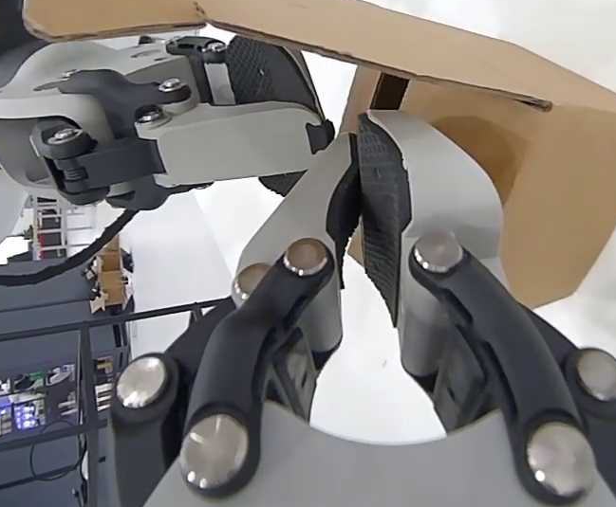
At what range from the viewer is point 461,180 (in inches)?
3.61

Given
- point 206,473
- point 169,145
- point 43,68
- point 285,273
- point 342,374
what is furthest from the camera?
point 342,374

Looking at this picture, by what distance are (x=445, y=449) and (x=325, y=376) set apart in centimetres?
32.0

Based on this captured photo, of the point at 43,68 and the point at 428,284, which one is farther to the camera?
the point at 43,68

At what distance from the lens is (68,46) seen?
0.192 meters

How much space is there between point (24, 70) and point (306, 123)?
119 millimetres

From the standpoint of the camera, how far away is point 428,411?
276 millimetres

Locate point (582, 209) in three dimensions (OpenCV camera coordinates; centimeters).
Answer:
(9.1, -1.2, 14.3)

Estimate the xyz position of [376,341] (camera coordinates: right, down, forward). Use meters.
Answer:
(0.043, 0.056, 0.315)

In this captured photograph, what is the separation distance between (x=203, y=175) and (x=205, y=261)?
2667 mm

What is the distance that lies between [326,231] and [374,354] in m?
0.233

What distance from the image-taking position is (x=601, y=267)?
0.557ft

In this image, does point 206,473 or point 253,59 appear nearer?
point 206,473

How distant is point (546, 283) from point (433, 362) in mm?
94

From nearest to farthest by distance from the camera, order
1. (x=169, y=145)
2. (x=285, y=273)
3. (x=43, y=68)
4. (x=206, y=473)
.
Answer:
(x=206, y=473)
(x=285, y=273)
(x=169, y=145)
(x=43, y=68)

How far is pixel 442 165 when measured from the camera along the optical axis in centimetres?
9.3

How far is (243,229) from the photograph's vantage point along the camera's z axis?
495 millimetres

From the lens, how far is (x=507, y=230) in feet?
0.409

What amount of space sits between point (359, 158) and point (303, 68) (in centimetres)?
4.5

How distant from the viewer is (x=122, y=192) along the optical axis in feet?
0.570

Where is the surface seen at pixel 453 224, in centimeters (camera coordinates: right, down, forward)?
(2.8, -0.5, 9.0)

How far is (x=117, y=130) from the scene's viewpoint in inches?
6.20
